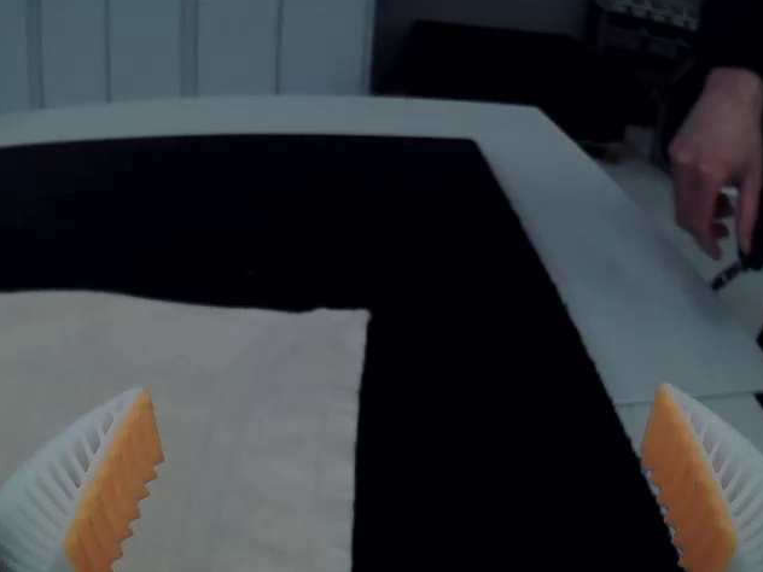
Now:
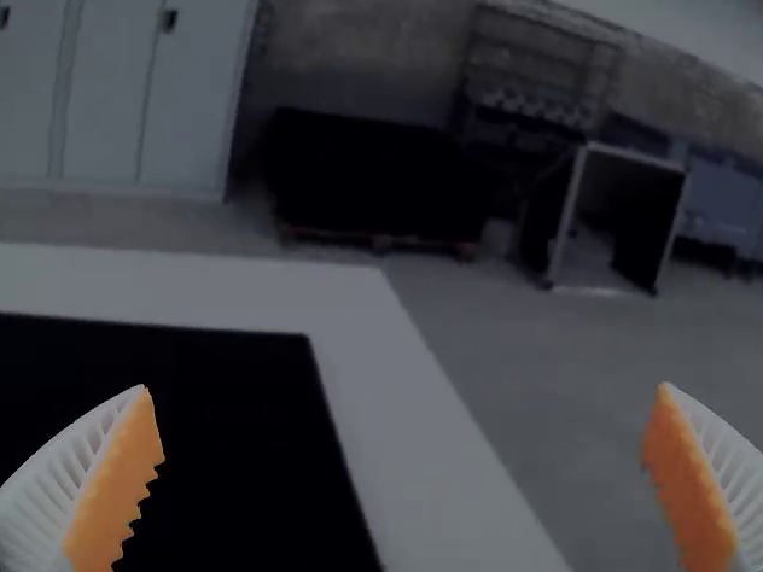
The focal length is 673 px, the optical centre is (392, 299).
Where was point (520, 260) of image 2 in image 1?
[662, 159]
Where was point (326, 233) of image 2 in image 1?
hidden
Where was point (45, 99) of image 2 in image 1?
[172, 23]
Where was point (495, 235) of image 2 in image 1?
[636, 139]
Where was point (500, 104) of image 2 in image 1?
[629, 10]
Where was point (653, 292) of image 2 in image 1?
out of view
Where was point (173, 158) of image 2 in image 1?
[312, 70]
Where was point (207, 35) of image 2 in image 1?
out of view
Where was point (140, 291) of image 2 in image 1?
[301, 117]
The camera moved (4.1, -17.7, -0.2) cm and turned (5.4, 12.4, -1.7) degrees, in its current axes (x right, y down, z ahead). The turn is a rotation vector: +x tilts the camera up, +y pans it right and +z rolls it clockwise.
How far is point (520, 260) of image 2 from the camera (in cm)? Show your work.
In image 1: (662, 159)
Lens distortion: too large to triangulate
Estimated depth ≈ 332.0 cm
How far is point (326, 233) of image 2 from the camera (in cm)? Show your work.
In image 1: hidden, so can't triangulate
Estimated depth ≈ 320.2 cm
